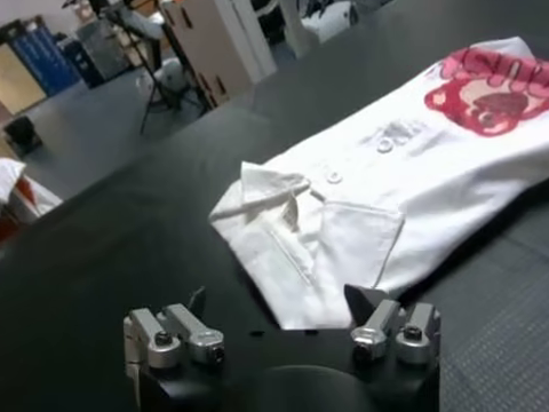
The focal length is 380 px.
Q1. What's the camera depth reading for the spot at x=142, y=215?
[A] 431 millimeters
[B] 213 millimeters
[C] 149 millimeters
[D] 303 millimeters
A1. A

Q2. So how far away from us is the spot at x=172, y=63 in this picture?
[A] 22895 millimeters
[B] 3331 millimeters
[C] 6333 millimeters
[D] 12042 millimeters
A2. B

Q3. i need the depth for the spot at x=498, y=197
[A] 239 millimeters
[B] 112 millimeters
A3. A

